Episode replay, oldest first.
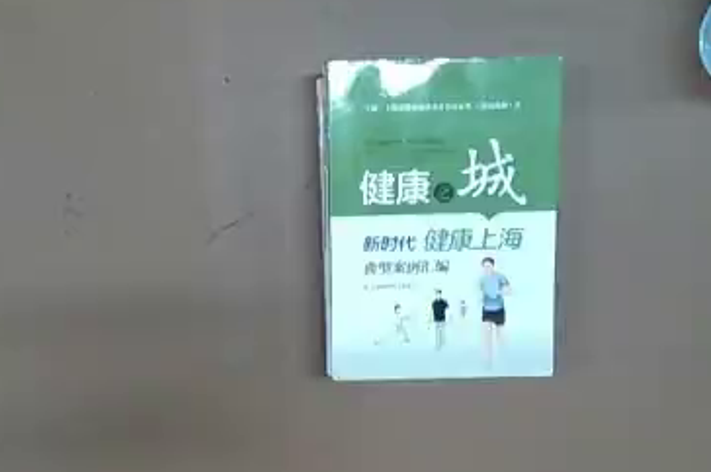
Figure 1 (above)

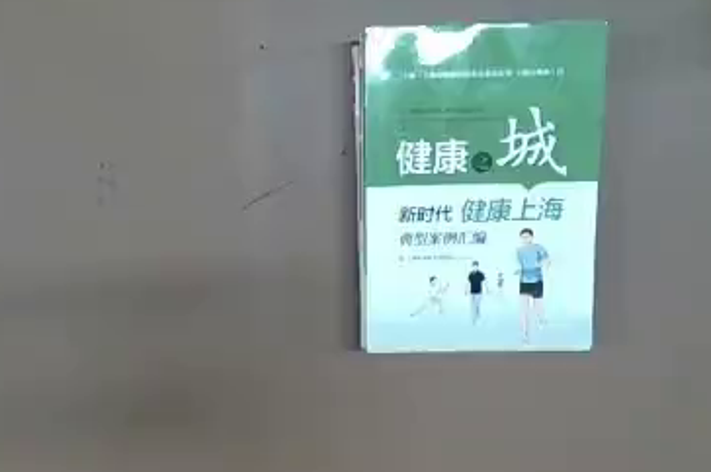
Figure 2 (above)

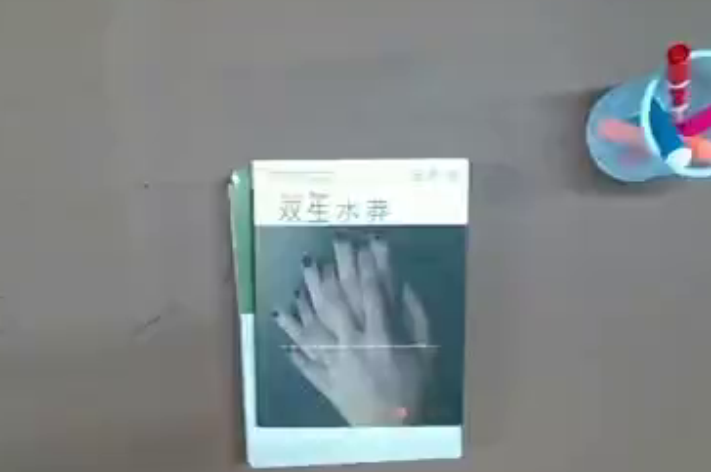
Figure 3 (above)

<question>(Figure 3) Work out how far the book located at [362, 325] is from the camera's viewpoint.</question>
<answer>23.6 inches</answer>
